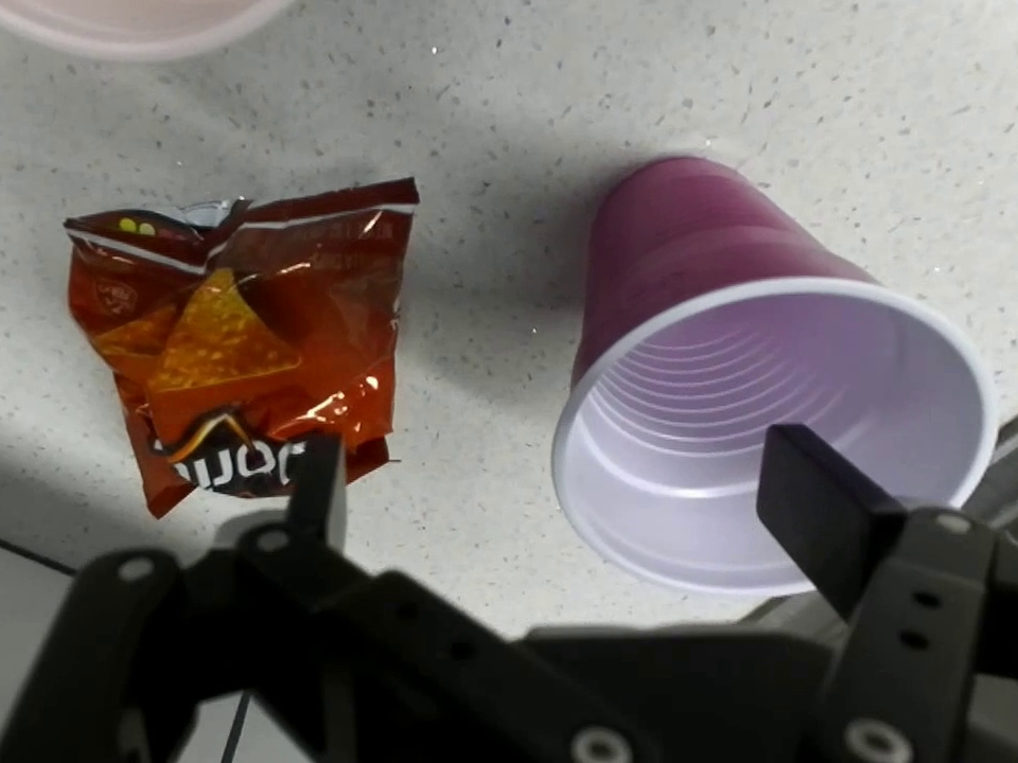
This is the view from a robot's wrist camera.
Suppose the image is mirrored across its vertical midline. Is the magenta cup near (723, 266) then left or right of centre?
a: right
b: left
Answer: b
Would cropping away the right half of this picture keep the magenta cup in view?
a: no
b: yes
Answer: a
